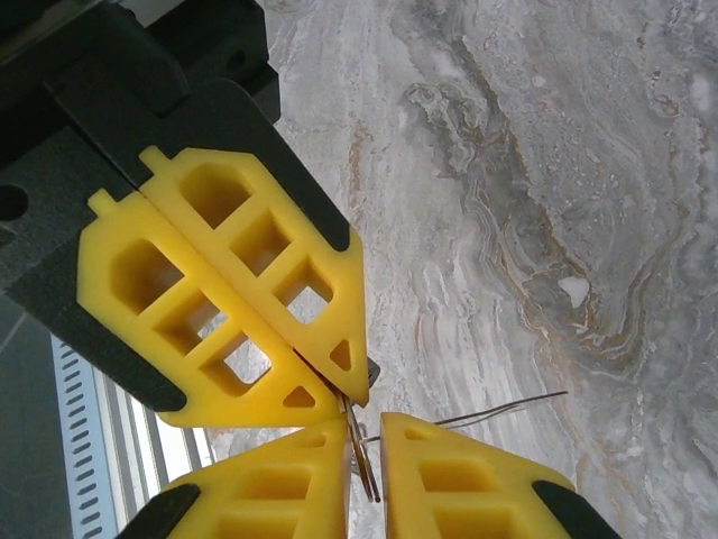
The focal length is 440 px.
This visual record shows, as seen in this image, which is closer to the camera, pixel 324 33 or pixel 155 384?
pixel 155 384

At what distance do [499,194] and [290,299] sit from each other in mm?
281

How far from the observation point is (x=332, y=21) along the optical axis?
44.6cm

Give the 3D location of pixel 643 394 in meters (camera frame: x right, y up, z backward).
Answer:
(0.176, -0.078, -0.270)

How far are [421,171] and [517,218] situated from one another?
3.43 inches

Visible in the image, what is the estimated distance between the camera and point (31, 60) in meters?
0.068

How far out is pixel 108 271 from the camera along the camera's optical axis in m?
0.072

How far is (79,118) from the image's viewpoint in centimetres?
7.0

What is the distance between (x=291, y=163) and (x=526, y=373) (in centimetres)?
25.9

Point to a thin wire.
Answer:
(505,408)

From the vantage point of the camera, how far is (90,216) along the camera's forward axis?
2.81 inches

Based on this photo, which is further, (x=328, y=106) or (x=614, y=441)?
(x=328, y=106)

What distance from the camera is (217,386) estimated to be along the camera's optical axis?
0.080 m

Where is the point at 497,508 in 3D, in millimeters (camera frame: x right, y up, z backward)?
(19, -32, -59)

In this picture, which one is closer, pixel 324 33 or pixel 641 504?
pixel 641 504

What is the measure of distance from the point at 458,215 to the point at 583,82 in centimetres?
15.0

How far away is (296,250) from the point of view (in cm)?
8.4

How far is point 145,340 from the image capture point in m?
0.075
